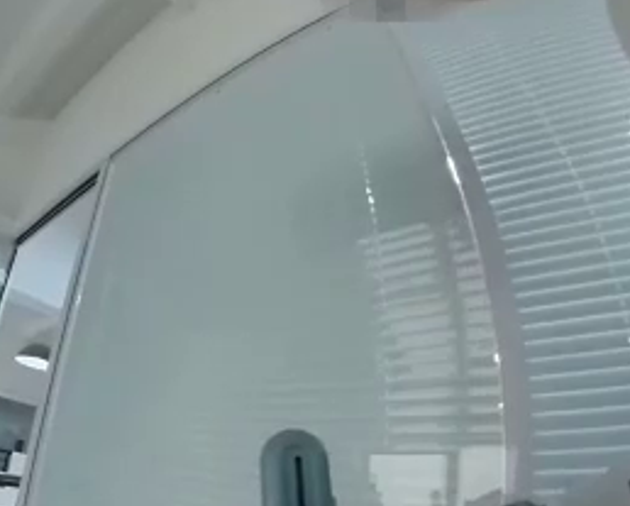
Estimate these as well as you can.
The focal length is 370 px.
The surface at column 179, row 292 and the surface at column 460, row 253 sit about 58.4 cm from each other.
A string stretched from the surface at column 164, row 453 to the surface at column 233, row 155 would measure 77.7 cm.
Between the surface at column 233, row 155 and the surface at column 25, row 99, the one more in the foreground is the surface at column 233, row 155.
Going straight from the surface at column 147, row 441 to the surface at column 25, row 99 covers 274.3 cm.
